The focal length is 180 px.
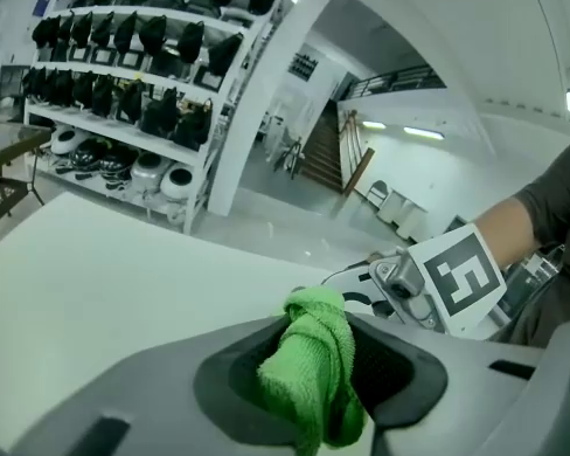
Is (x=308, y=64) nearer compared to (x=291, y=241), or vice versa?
(x=291, y=241)

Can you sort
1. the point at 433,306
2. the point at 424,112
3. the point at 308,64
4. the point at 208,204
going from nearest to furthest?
the point at 433,306, the point at 208,204, the point at 424,112, the point at 308,64

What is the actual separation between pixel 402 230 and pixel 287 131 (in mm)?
2979

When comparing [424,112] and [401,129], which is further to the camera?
[401,129]

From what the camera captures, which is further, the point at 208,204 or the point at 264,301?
the point at 208,204

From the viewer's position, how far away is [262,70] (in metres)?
1.16

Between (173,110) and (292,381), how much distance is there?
4.227ft

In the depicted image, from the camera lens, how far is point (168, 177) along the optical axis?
1.24 m

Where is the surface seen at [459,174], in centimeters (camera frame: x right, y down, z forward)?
(336.2, -106.0, 237.1)

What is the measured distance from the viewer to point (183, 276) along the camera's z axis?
0.24m

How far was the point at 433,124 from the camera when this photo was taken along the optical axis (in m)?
2.73

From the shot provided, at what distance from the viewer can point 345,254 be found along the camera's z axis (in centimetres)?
218.9

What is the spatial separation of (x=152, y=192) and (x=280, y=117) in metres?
5.92

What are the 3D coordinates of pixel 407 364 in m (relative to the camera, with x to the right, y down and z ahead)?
(0.050, 0.060, 0.054)

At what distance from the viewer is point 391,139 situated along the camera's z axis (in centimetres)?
427.0

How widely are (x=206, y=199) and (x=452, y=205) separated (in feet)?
13.13

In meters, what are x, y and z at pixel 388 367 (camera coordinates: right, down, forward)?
(0.045, 0.066, 0.061)

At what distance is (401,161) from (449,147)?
1.29 meters

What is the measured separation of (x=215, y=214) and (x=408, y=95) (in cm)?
428.7

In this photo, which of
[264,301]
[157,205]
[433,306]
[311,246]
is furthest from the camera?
[311,246]

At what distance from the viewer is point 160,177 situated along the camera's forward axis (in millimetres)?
1252

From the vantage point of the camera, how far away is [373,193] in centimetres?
414.2

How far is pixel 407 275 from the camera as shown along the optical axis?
0.389ft
